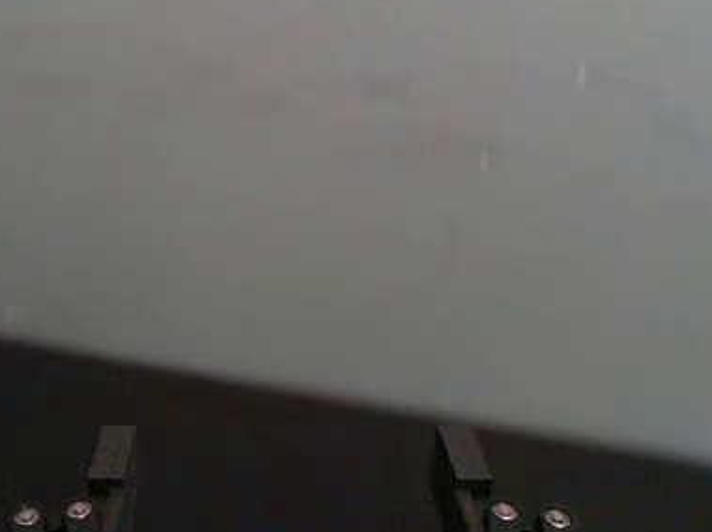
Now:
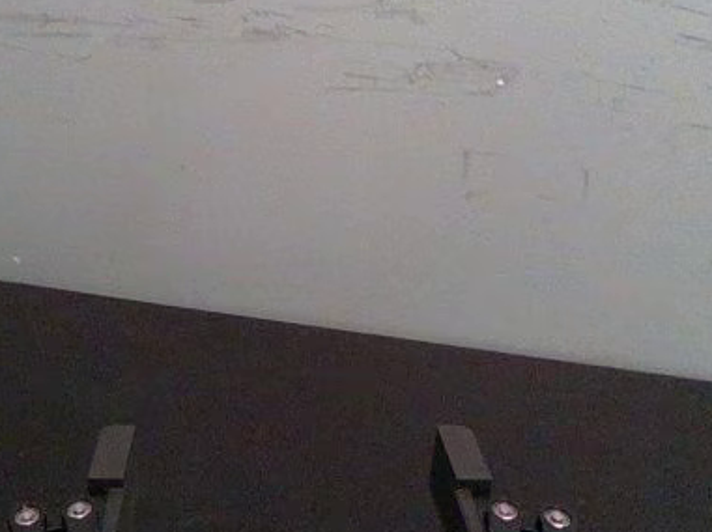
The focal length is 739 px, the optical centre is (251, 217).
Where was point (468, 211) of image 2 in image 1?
[453, 280]
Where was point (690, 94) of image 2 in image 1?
[665, 174]
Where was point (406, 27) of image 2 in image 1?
[397, 103]
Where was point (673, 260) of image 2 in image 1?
[650, 331]
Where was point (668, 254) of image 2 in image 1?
[645, 326]
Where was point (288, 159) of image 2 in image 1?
[281, 225]
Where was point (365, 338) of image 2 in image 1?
[352, 401]
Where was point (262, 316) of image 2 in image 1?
[251, 376]
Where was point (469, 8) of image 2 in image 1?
[457, 88]
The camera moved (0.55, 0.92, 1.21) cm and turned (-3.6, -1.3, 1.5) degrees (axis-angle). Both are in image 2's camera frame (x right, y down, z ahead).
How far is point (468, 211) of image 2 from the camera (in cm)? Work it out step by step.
Same point in image 1: (453, 280)
Lens distortion: small
Corrected for the turn = (453, 280) rotated by (3.6, 1.3, -1.5) degrees = (471, 228)
Parallax in y = 228 − 211 = 17 px
Pixels from centre = 228 − 217 = 11 px
Depth = (focal length × move down − pixels from centre × move ahead) / parallax = (739 × 0.92 − 11 × 1.21) / 17 = (679.88 − 13.31) / 17 = 666.57 / 17 = 39.2 cm
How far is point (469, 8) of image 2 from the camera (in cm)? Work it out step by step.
Same point in image 1: (457, 88)
Lens distortion: small
Corrected for the turn = (457, 88) rotated by (3.6, 1.3, -1.5) degrees = (474, 33)
Parallax in y = 33 − 8 = 25 px
Pixels from centre = 33 − 217 = -184 px
Depth = (focal length × move down − pixels from centre × move ahead) / parallax = (739 × 0.92 − (-184) × 1.21) / 25 = (679.88 − (-222.64)) / 25 = 902.52 / 25 = 36.1 cm
